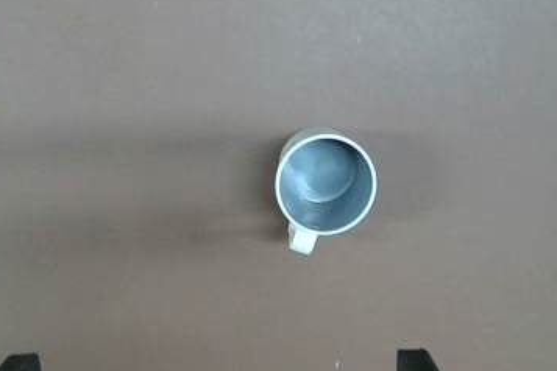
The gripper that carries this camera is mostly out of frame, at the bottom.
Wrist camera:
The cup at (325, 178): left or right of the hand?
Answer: right
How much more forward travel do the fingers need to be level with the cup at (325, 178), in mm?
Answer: 414
